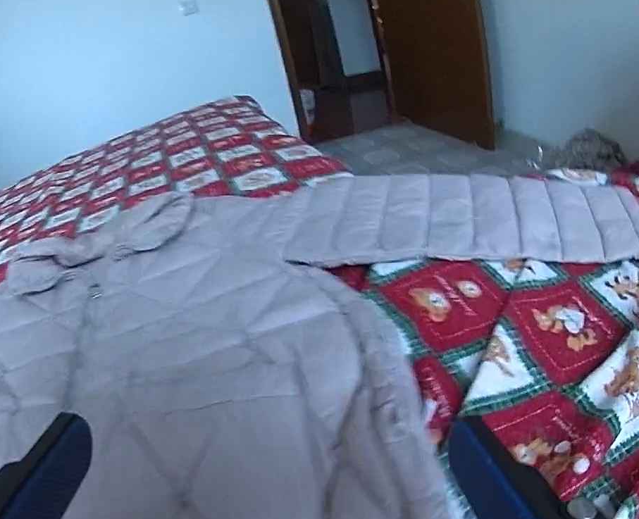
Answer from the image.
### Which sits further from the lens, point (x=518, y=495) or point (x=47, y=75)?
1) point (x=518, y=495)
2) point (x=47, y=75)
2)

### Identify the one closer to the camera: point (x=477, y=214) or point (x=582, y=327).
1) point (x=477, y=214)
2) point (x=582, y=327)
2)

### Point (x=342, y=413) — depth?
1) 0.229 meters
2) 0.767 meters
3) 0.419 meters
1)

